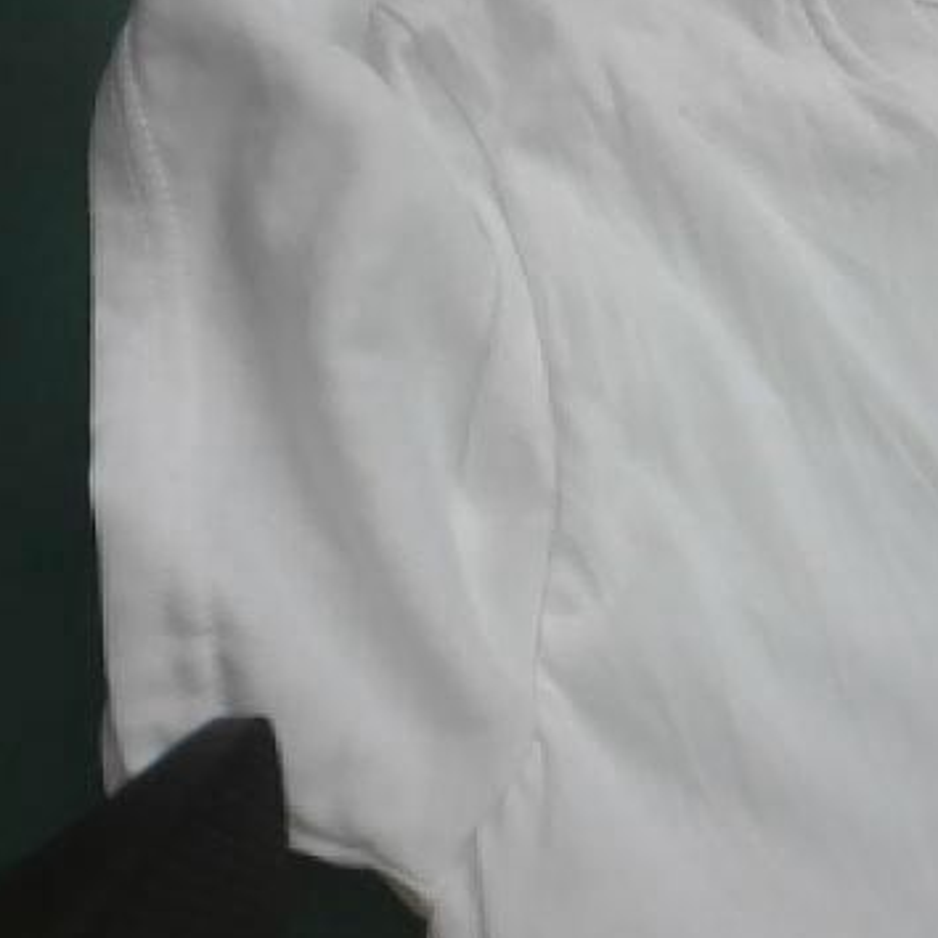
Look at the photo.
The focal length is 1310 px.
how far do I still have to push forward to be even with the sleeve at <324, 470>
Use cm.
14.4
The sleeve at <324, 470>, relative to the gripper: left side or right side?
left
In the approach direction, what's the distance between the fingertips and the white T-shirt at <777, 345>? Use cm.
18.7
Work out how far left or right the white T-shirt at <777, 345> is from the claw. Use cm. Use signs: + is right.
+3.0
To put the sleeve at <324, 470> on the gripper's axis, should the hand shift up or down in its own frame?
down
